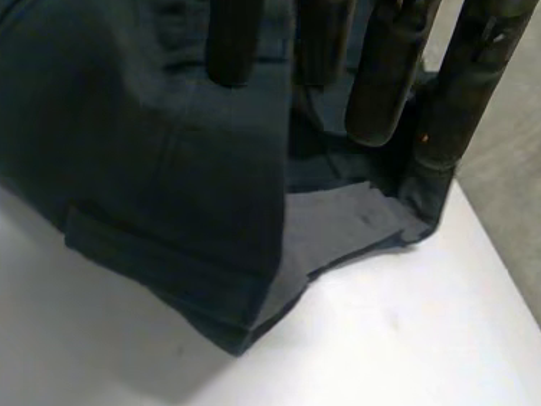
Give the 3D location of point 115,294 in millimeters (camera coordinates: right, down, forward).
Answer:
(-51, 30, 184)

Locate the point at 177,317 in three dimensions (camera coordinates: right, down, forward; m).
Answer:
(-0.033, 0.041, 0.198)

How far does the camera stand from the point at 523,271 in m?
0.622

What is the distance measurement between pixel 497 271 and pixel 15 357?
1.765 feet

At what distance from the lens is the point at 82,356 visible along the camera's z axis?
0.161 metres

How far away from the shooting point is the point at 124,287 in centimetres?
18.8

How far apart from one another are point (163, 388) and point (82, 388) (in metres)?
0.029

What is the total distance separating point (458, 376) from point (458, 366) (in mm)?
10

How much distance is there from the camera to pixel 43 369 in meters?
0.150

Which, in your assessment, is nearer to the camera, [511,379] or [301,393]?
[301,393]

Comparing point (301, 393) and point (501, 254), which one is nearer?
point (301, 393)

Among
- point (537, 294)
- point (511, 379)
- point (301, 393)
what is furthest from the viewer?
point (537, 294)

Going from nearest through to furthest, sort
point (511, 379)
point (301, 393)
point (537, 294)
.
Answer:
point (301, 393) < point (511, 379) < point (537, 294)

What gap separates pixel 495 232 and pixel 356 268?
0.375 meters

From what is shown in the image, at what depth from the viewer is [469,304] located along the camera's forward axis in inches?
17.89

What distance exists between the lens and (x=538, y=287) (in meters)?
0.609

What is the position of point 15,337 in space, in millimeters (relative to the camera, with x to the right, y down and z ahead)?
(-70, 37, 149)

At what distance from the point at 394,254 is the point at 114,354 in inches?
10.15

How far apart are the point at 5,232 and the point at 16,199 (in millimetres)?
13

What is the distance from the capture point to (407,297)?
14.28 inches

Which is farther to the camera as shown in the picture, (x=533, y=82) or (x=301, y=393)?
(x=533, y=82)

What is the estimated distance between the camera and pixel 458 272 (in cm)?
47.9

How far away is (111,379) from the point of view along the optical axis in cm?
16.4
